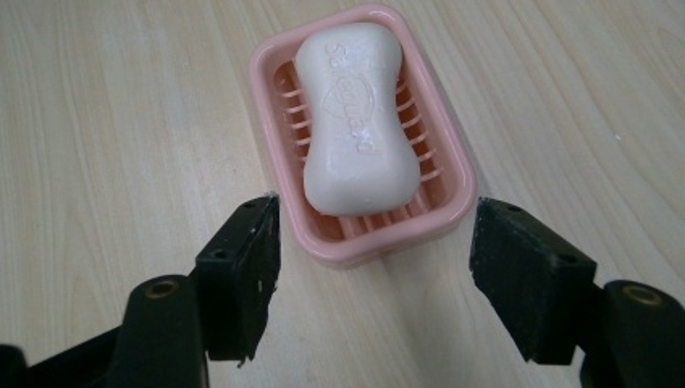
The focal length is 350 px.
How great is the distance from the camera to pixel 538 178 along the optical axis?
0.181 m

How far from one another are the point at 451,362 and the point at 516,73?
158mm

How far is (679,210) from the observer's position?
0.554ft

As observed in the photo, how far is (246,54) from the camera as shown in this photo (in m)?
0.221

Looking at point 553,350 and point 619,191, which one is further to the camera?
point 619,191

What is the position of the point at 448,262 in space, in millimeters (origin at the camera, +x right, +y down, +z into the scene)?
(53, 35, 176)

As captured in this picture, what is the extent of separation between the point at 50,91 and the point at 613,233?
34.3 centimetres

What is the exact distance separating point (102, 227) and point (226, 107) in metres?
0.100

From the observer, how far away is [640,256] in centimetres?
16.6

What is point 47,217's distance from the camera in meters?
0.208

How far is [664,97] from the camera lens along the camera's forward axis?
18.3 centimetres

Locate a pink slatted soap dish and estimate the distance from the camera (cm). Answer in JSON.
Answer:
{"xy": [451, 177], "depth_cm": 15.8}

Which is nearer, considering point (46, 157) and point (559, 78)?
point (559, 78)

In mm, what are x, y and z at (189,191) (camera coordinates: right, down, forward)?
(-88, -1, 202)

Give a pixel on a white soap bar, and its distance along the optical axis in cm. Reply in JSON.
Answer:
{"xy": [357, 122], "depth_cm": 14.5}

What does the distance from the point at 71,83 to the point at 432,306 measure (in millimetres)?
265

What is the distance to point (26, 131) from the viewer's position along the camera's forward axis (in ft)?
0.740

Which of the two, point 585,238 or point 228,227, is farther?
point 585,238

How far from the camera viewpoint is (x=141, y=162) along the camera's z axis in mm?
210
